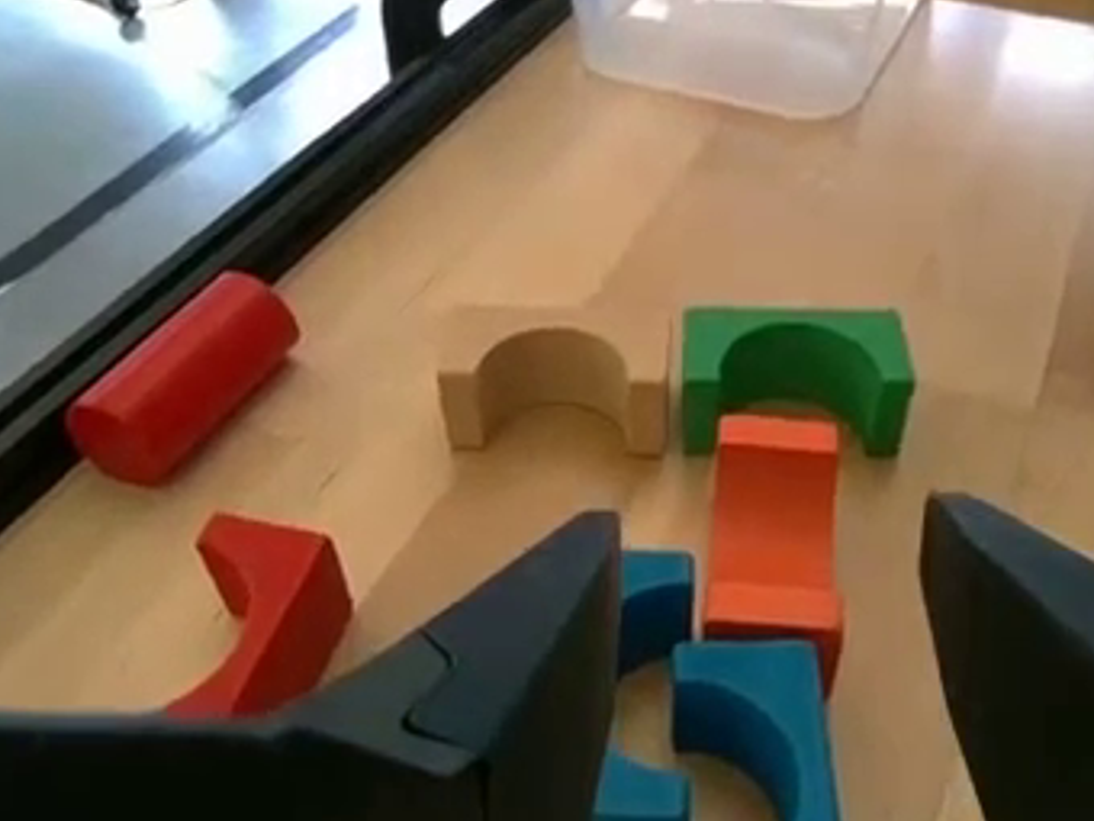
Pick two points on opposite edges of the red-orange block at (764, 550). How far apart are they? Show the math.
Physical span ≈ 3.0 cm
Endpoints: (708, 548), (833, 554)
Apparent span = sqrt((833 - 708)^2 + (554 - 548)^2) = 125 px
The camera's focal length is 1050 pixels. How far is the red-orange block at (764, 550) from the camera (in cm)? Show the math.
Distance = focal length * physical span / apparent span = 1050 * 3.0 / 125 = 25.2 cm
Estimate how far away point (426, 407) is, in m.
0.31
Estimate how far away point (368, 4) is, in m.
2.50
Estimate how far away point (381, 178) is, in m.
0.39
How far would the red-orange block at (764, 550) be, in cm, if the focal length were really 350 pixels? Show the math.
Distance = focal length * physical span / apparent span = 350 * 3.0 / 125 = 8.4 cm
